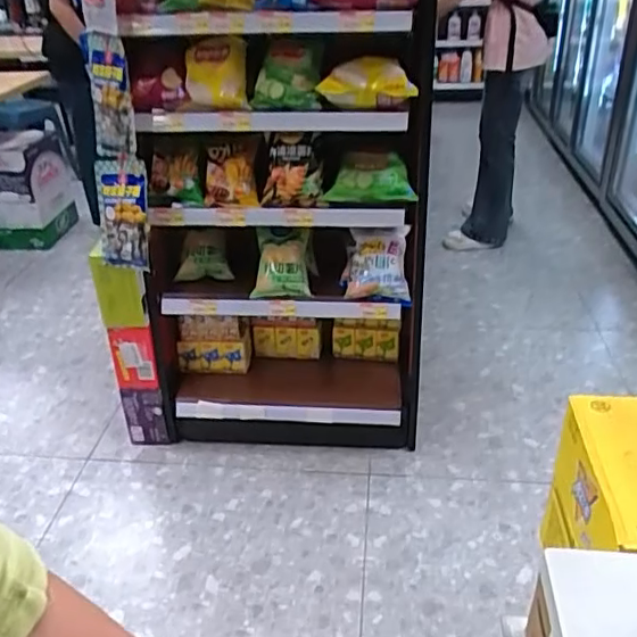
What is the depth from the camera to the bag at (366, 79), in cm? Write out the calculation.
Opposite edges: (315, 88), (417, 88)
Actual size across the view ≈ 24.4 cm
Size in the image = 417 − 315 = 102 px
Focal length ≈ 660 px
Depth = focal length × actual size / size in the image = 660 × 24.4 / 102 = 157.9 cm
